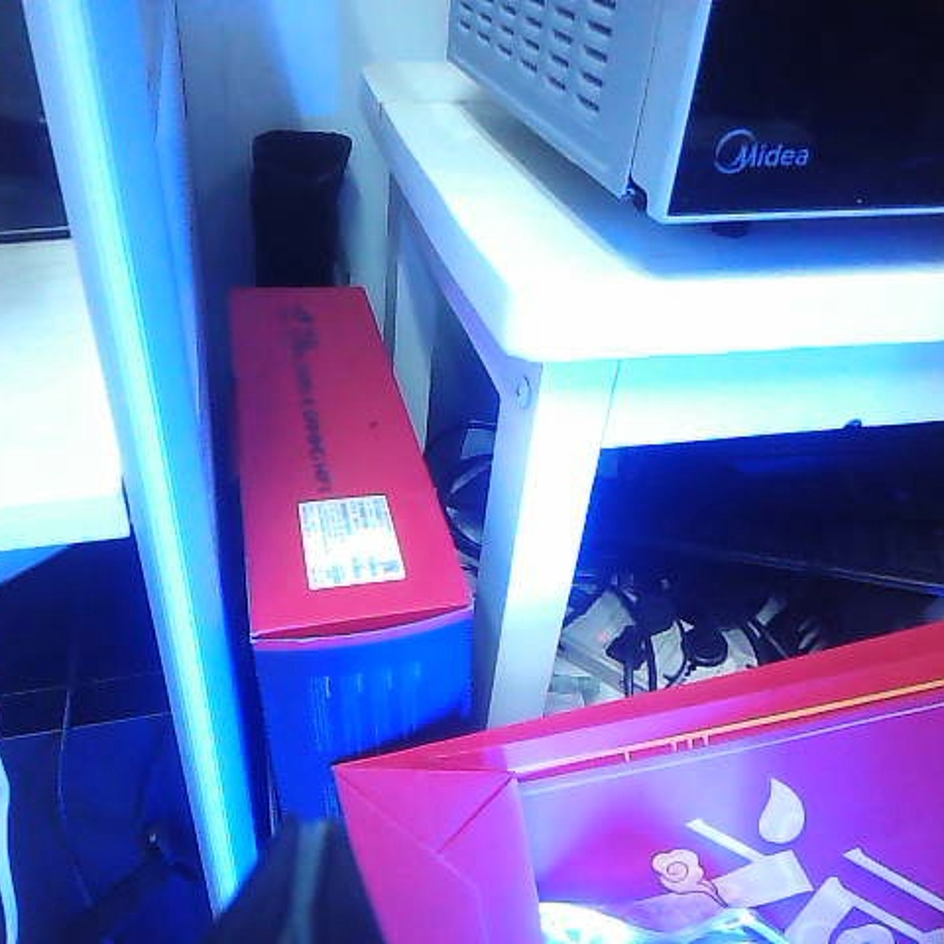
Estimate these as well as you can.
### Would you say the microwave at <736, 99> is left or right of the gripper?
right

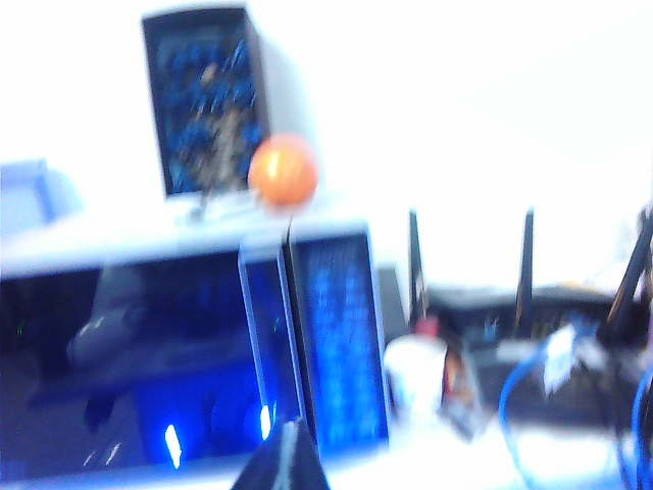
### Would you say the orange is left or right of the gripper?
left

